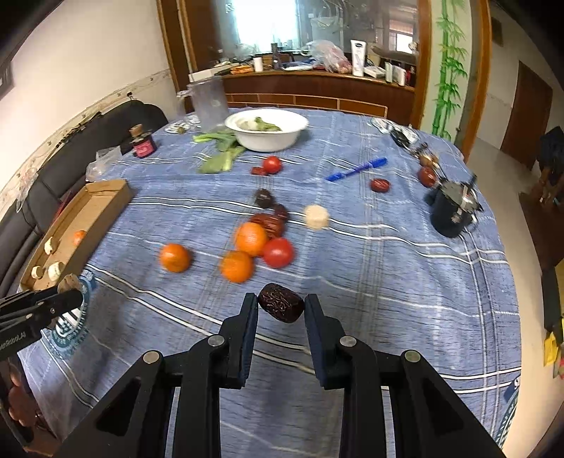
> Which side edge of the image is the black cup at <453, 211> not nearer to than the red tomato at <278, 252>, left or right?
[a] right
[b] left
b
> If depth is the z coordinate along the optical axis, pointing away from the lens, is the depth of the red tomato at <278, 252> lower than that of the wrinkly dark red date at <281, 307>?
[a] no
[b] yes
a
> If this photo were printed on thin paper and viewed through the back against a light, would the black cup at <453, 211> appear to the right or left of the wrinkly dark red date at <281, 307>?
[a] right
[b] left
b
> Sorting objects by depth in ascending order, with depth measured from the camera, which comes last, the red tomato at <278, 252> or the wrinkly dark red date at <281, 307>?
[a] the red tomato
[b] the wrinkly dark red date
a
